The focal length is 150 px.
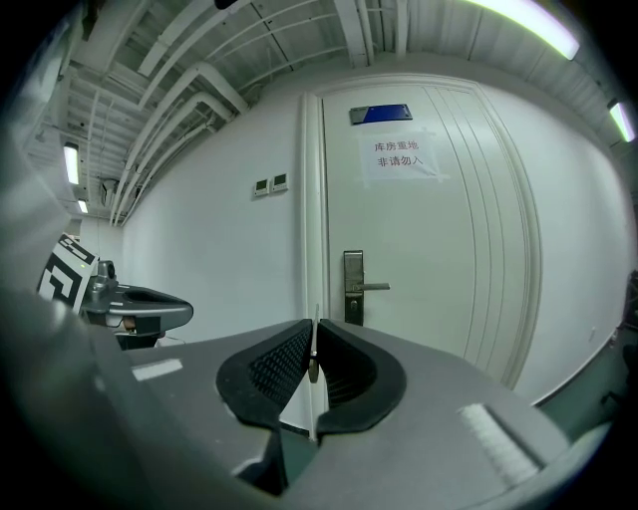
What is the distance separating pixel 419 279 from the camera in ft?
1.531

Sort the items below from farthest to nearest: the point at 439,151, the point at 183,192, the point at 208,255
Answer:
the point at 183,192 > the point at 208,255 > the point at 439,151

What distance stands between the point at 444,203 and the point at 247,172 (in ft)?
3.063

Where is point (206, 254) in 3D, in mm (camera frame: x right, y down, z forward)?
(-702, 17, 810)

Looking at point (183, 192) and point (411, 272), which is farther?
point (183, 192)

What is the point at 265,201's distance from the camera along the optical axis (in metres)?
0.677

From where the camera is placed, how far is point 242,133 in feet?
2.555

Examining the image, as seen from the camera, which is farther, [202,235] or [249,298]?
[202,235]

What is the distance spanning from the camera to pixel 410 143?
479 millimetres

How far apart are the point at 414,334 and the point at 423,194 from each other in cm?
51.5

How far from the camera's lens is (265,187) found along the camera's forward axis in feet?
2.211

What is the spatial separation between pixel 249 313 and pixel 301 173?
2.315 feet

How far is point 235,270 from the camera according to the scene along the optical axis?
0.720 meters

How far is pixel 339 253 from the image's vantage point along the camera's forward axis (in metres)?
0.558

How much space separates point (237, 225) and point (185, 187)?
0.857 meters

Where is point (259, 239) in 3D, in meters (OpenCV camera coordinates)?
(-0.281, -0.058, 0.677)

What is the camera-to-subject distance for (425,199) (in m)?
0.466

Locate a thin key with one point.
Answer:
[312,352]
